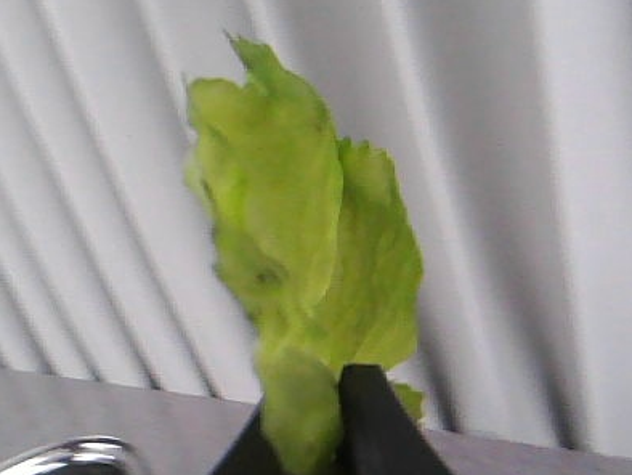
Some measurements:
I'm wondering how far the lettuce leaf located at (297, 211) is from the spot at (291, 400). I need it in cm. roughly 2.5cm
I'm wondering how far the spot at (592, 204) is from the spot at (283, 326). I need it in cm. roughly 49.0cm
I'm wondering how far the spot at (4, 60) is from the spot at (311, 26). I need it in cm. roughly 37.6cm
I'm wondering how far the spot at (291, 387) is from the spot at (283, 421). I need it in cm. roughly 0.6cm
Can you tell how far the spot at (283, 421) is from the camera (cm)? roughly 9.5cm
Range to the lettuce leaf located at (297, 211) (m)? roughly 0.107m
